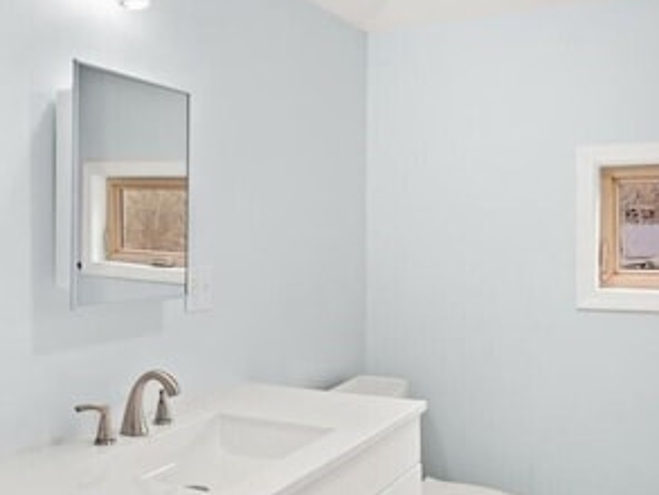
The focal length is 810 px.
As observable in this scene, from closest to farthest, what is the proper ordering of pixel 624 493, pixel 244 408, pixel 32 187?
pixel 32 187
pixel 244 408
pixel 624 493

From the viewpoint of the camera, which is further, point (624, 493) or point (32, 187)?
point (624, 493)

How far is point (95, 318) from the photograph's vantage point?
6.23 feet

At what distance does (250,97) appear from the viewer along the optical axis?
253 cm

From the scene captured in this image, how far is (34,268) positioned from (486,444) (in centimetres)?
201

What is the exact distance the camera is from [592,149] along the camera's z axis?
9.79ft

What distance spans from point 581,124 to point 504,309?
2.38 ft

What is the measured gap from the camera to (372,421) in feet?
6.68

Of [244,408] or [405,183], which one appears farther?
[405,183]

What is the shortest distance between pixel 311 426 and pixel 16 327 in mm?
749

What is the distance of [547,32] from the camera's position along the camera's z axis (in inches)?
120

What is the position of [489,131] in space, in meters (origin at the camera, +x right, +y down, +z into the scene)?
(0.60, -0.44, 3.13)

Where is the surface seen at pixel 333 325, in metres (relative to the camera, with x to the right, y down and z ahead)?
(0.01, 0.29, 3.06)

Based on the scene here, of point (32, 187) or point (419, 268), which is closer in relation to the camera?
point (32, 187)

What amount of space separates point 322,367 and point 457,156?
970 millimetres

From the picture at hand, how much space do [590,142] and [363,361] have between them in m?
1.20

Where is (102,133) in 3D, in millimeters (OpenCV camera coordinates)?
(-531, -265, 1833)

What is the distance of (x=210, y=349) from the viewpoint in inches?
91.7

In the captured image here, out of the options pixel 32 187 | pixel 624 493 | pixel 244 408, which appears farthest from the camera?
pixel 624 493

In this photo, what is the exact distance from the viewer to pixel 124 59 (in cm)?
198

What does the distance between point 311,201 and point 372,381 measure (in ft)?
2.39

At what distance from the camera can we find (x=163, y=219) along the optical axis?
6.70 feet

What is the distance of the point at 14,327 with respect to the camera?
1.67m
